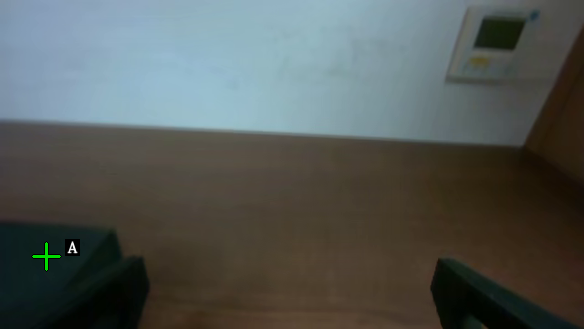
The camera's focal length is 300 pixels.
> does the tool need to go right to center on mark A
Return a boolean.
false
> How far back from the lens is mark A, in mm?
~205 mm
